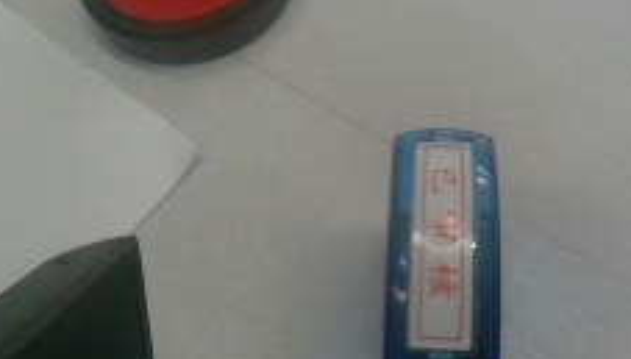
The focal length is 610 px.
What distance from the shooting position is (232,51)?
0.199 metres

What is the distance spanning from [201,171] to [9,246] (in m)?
0.057

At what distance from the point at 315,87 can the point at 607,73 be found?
89 millimetres

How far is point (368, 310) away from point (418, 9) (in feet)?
0.331

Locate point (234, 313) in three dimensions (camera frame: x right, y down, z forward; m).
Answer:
(-0.021, 0.035, 0.160)

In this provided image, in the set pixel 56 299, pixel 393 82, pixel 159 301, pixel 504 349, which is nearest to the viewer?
pixel 56 299

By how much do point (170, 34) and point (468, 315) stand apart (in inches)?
5.29

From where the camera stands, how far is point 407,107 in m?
0.181

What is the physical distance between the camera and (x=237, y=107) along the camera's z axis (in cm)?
19.0

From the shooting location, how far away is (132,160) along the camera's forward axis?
0.615ft

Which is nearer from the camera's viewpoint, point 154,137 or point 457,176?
point 457,176

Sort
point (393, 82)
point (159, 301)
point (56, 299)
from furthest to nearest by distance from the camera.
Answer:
point (393, 82) > point (159, 301) > point (56, 299)

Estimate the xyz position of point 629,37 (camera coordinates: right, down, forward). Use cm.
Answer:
(9.8, -4.5, 18.1)

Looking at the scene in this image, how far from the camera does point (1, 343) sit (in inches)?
2.54

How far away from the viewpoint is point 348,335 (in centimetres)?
15.2

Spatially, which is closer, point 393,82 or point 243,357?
point 243,357

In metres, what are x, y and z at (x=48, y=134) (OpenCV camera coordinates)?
(-0.080, -0.013, 0.196)

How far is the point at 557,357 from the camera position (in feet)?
0.463

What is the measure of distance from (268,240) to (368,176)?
0.033 meters

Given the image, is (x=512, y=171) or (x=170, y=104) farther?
(x=170, y=104)

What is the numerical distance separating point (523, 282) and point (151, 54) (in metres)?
0.132

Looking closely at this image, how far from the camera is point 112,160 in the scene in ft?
0.618

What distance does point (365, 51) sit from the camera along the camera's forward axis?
193 mm
